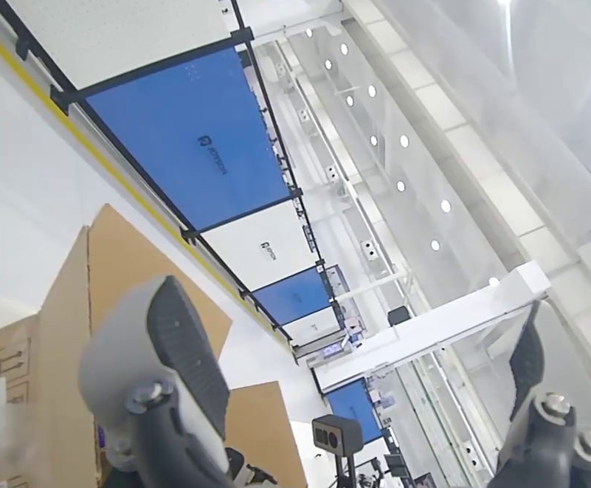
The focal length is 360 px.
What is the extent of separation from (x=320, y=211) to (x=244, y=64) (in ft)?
17.976

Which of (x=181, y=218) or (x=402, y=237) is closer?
(x=181, y=218)

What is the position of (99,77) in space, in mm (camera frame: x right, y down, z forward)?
(-1087, -926, 2239)

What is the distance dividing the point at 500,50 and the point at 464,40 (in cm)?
75.3

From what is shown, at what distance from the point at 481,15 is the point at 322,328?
5.279m

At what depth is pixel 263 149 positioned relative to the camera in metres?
2.885

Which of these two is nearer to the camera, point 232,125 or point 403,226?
point 232,125

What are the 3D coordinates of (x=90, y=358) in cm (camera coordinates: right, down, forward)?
(-4.7, 2.6, 8.5)

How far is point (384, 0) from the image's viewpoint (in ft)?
23.027

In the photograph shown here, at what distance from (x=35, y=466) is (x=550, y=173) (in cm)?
575.0

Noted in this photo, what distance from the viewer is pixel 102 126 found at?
97.22 inches

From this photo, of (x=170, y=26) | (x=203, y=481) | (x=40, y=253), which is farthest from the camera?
(x=170, y=26)

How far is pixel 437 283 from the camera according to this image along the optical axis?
7174 mm

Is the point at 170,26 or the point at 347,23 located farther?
the point at 347,23

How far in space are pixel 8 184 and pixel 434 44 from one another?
652.5cm

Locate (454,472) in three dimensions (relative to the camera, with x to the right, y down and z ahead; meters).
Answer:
(3.038, 4.468, 5.987)

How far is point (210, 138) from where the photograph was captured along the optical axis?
271.4 cm

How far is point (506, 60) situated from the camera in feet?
15.678

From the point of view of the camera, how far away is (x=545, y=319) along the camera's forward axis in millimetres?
94

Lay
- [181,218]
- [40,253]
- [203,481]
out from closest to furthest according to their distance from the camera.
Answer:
[203,481] → [40,253] → [181,218]

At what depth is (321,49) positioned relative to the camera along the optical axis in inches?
354.64

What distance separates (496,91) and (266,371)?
5.130m

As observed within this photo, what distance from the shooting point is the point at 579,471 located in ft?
0.198
